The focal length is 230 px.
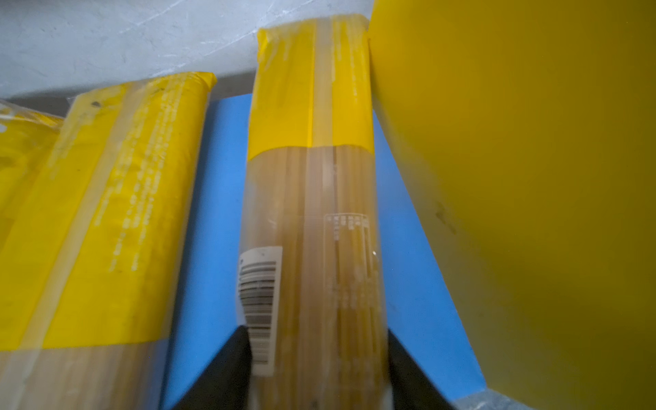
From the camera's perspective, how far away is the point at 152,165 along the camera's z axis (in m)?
0.118

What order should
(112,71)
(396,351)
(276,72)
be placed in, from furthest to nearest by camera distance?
(112,71), (276,72), (396,351)

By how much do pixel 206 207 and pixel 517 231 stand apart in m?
0.150

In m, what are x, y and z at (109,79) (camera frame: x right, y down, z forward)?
(-0.242, -0.139, 0.271)

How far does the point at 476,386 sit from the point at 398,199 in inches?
3.76

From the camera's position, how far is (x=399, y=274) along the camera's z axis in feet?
0.422

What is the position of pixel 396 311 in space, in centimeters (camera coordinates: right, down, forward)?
(4.4, 5.3, 12.2)

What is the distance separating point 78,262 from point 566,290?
0.175 metres

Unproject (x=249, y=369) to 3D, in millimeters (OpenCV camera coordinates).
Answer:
(-23, 56, 83)

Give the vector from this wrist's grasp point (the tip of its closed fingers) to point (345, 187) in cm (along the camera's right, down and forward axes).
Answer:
(1.5, -5.8, 1.1)

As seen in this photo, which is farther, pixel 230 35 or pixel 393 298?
pixel 230 35

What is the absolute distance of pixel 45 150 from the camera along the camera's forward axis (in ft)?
0.440

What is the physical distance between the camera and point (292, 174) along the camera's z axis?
10.8cm

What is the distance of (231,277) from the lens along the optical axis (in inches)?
5.00

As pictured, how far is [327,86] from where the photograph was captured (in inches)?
5.28

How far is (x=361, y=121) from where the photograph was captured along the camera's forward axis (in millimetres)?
126

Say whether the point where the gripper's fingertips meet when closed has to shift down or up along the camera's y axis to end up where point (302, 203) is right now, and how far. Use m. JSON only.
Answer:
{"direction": "up", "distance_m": 0.051}

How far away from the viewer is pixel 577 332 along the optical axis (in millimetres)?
67

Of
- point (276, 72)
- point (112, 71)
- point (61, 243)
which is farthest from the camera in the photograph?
point (112, 71)

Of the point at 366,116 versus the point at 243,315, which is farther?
the point at 366,116

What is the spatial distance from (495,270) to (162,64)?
0.359 meters

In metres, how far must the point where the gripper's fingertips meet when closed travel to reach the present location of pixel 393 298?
0.053

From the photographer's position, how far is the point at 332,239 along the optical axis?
0.304 ft

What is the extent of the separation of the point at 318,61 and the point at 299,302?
0.133 m

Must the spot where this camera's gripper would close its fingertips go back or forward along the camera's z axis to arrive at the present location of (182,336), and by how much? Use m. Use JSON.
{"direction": "forward", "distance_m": 0.022}

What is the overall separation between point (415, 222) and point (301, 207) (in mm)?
79

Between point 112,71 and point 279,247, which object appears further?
point 112,71
